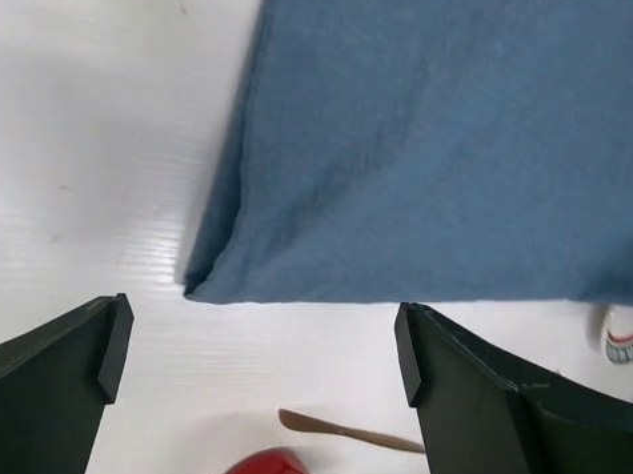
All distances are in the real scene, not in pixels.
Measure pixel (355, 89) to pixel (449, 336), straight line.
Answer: About 19.6 cm.
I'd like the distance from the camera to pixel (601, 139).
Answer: About 42.1 cm.
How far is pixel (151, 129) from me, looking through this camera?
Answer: About 24.1 cm.
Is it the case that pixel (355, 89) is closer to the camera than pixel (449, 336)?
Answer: Nope.
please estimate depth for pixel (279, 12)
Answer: About 24.3 cm.
